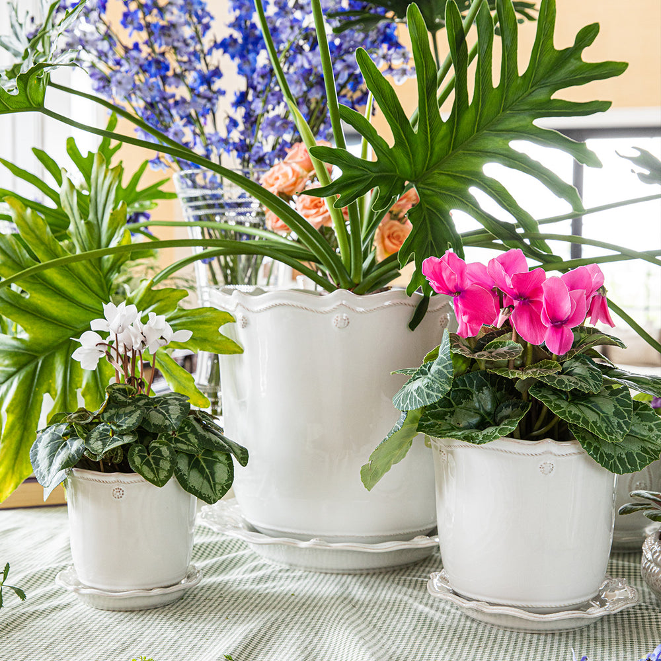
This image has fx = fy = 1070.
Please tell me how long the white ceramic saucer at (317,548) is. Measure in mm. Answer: 230 mm
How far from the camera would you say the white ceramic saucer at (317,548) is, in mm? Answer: 1036 mm
